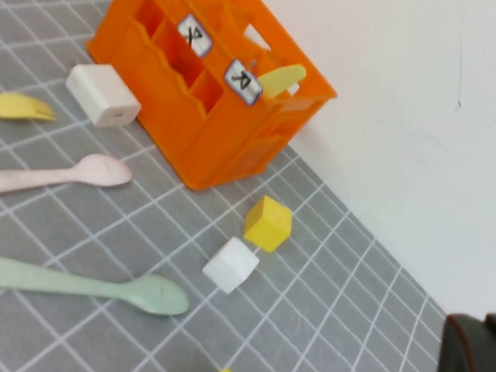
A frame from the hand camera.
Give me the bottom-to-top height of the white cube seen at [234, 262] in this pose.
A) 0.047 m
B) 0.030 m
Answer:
B
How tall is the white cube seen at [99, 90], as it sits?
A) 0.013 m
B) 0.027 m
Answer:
B
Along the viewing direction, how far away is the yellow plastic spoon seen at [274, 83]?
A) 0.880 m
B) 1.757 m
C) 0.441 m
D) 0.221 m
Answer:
C
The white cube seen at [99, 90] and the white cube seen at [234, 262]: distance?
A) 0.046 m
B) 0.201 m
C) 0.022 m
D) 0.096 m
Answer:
B
